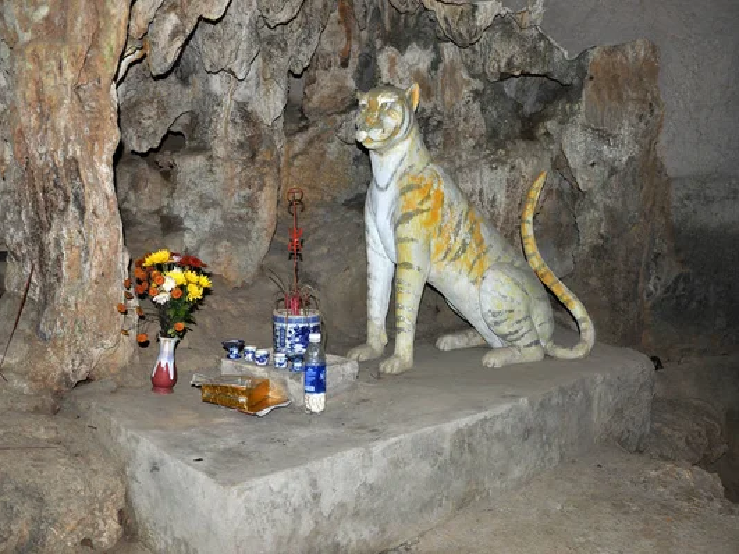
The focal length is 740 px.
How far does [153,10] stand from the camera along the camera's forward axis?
4558mm

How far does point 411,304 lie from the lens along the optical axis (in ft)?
16.1

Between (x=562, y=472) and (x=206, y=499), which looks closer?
(x=206, y=499)

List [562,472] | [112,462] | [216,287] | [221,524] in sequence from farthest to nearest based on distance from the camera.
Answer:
[216,287]
[562,472]
[112,462]
[221,524]

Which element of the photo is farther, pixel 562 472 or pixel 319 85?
pixel 319 85

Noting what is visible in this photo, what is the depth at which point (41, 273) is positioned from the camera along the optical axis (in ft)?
14.6

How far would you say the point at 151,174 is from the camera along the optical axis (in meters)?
6.31

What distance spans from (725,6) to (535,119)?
5.89 ft

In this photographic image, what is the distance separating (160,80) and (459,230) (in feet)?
9.37

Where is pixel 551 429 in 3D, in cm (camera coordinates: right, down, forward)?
(119, 99, 481)

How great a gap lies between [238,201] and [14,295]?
2.09 metres

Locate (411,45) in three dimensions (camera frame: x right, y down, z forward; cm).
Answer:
(37, -208, 663)

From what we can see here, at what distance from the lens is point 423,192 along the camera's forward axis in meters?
4.88

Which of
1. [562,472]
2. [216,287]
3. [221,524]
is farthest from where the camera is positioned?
[216,287]

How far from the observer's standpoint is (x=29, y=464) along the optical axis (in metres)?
3.84

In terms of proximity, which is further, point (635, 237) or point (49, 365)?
point (635, 237)

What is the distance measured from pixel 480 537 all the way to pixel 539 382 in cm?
128

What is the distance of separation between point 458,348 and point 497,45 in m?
2.59

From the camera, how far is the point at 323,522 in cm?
352

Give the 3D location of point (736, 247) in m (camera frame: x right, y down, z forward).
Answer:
(3.29, -0.27, 6.61)

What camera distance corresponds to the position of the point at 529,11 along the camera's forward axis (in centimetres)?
606

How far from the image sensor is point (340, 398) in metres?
4.45

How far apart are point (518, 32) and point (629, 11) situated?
945 millimetres
